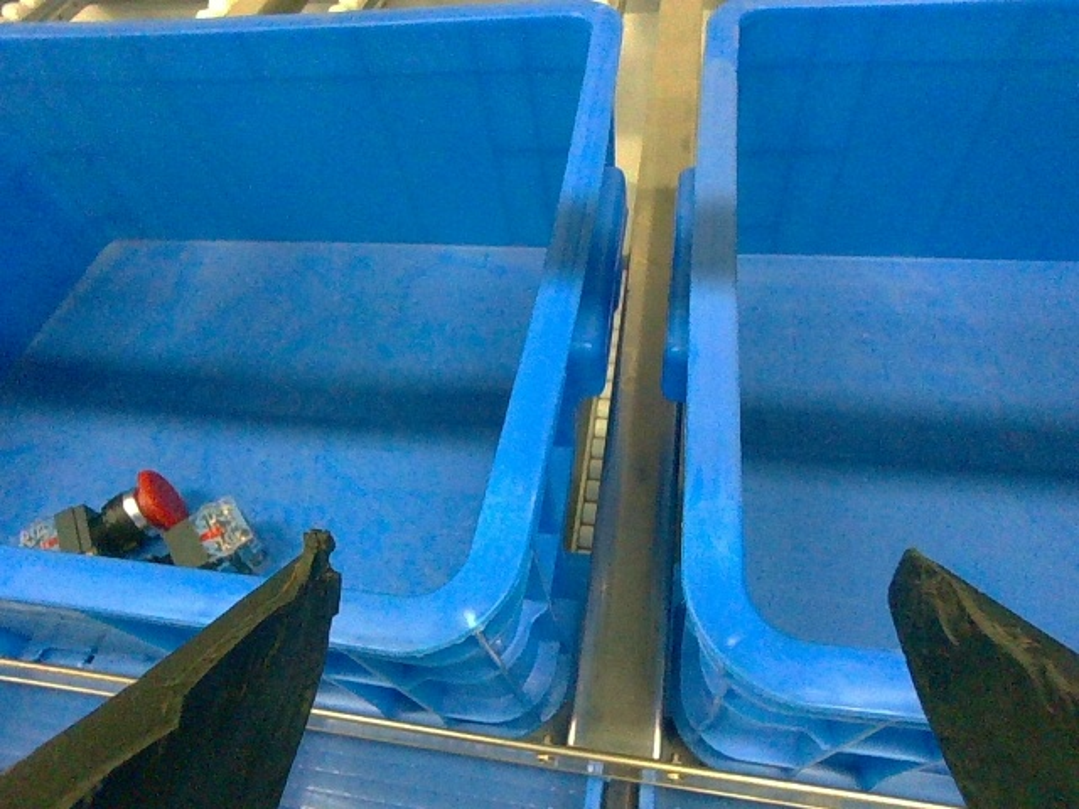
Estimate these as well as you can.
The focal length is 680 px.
The vector from the red cap located at x=162, y=506 to the blue box located at x=874, y=369 has a length of 40 cm.
At full length, the red cap located at x=162, y=506 measures close to 3 cm.
A grasp on the red cap located at x=162, y=506 requires a jaw opening of about 2 cm.
